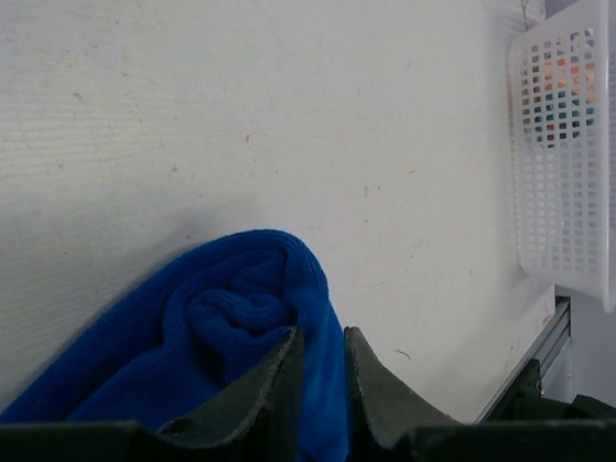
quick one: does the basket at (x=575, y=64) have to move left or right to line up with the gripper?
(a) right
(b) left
(b)
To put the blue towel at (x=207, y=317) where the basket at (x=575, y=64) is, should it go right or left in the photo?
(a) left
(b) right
(b)
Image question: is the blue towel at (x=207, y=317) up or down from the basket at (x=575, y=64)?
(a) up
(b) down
(b)
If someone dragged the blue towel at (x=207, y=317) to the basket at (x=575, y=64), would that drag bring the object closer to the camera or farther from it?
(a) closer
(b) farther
(b)
